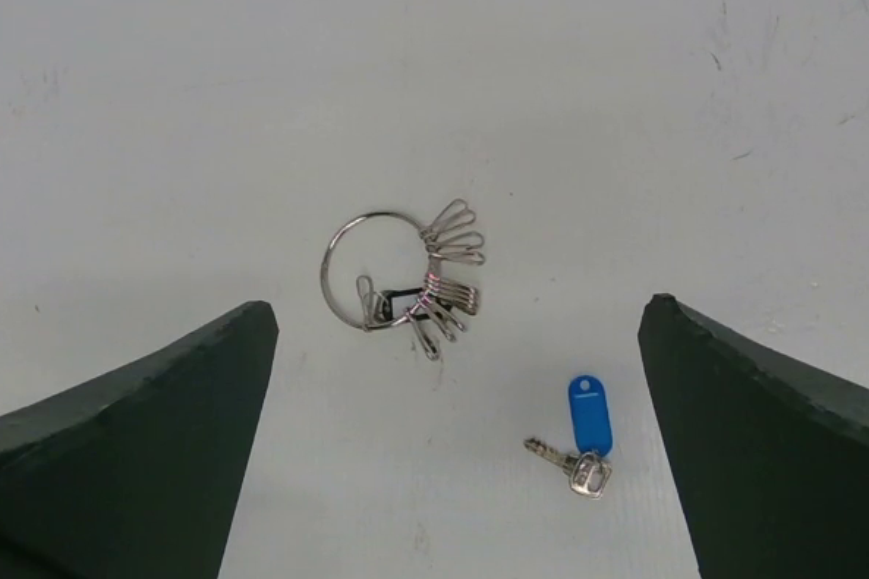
Question: How far forward, along the gripper's axis, is the blue key at (x=586, y=396) from the tips of the jaws?
[A] 88 millimeters
[B] 169 millimeters
Answer: A

Question: How far forward, along the gripper's axis, is the plain silver key at (x=586, y=469) from the tips of the jaws?
[A] 13 millimeters
[B] 49 millimeters
[C] 20 millimeters
[D] 31 millimeters
Answer: B

Question: To get my fingers lined up with the plain silver key at (x=586, y=469), which way and how far do I move sideways?
[A] left: 76 millimeters
[B] right: 76 millimeters
Answer: B

Question: Please report the left/right offset of the blue key at (x=586, y=396) from the gripper.
[A] left: 78 millimeters
[B] right: 78 millimeters
Answer: B

